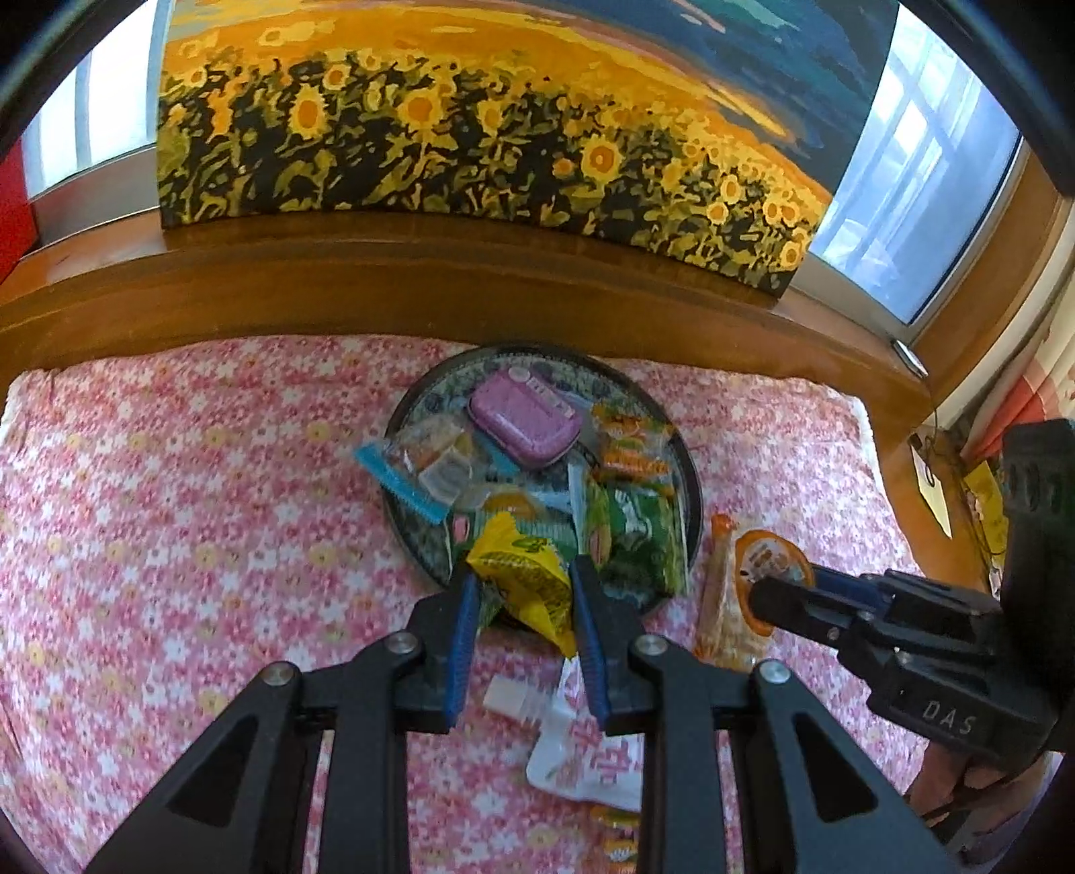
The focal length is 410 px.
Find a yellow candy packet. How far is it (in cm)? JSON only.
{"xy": [520, 575], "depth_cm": 10.9}
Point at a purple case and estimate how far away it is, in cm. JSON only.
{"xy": [523, 417], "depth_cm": 21.8}
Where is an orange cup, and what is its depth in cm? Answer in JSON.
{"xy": [766, 561], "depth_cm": 14.0}
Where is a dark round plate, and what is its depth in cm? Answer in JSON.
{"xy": [677, 447], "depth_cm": 24.0}
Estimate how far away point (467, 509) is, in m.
0.180
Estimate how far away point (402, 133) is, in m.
0.166
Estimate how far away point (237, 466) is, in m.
0.172
